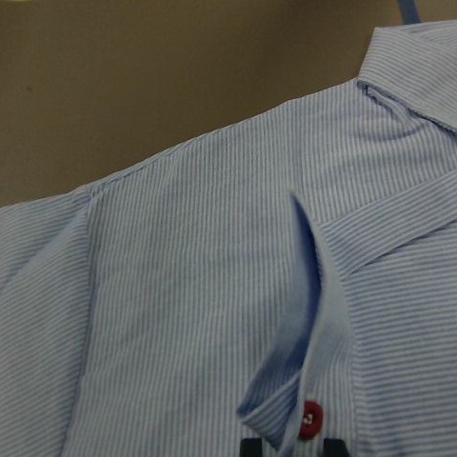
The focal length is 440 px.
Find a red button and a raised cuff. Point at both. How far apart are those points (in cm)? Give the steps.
Red button: at (310, 417), depth ≈ 17.5 cm
Raised cuff: at (321, 314), depth ≈ 18.2 cm
Gap in the image plane ≈ 4.0 cm
Depth gap = 18.2 - 17.5 = 0.7 cm
Straight-line distance = √(gap in the image plane² + depth gap²) = √(4.0² + 0.7²) = 4.1 cm
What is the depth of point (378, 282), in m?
0.20
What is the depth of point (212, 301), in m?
0.22
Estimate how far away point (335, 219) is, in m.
0.22
